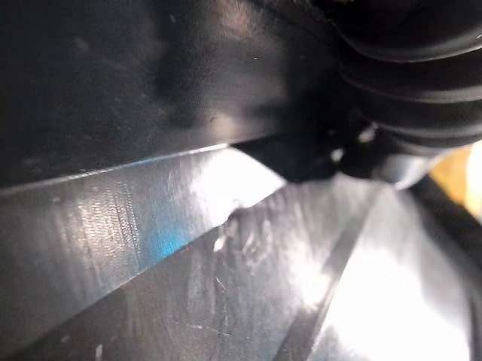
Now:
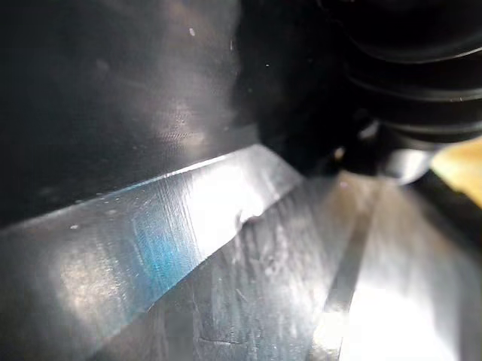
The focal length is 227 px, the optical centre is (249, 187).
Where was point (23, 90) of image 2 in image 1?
on the gripper
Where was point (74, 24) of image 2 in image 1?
on the gripper
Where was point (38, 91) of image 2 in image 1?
on the gripper
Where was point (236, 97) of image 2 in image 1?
moved
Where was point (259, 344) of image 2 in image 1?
moved
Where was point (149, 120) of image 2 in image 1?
moved
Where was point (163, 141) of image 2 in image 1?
moved
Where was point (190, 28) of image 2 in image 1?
out of view
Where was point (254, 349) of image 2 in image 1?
moved
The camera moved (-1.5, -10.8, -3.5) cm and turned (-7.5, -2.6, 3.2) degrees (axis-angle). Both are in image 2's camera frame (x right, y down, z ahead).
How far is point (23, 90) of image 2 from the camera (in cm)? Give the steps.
Match in image 1: it moves with the camera, so can't triangulate
Estimated depth ≈ 3.9 cm
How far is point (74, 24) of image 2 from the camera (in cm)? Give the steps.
Match in image 1: it moves with the camera, so can't triangulate
Estimated depth ≈ 3.9 cm
